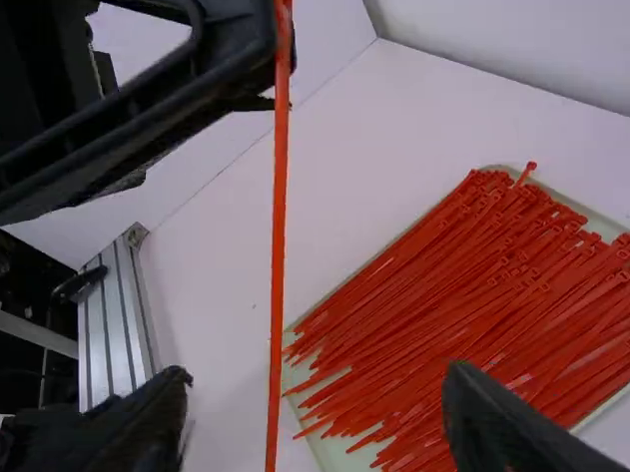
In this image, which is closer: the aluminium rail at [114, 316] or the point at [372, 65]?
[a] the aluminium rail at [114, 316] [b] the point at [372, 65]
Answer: a
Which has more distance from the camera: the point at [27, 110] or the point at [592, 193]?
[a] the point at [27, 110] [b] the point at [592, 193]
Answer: b
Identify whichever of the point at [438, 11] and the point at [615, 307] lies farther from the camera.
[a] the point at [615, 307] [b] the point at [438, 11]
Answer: b
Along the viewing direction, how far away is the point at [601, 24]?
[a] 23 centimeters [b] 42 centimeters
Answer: b
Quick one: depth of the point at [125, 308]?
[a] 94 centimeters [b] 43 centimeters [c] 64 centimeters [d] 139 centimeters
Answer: c
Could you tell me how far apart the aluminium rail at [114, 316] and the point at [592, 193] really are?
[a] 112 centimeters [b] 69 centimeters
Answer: b
